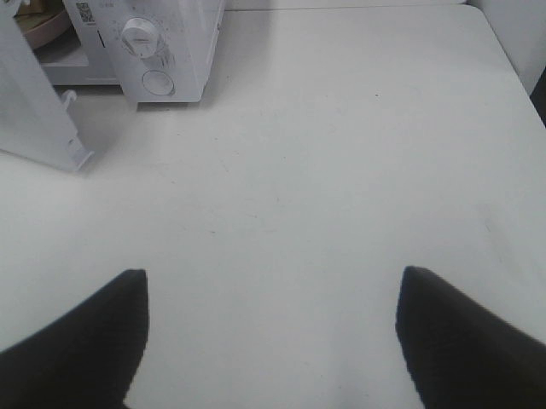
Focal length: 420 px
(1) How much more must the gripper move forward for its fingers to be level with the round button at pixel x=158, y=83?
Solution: 41.4 cm.
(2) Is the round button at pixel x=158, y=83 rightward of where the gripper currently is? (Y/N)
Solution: N.
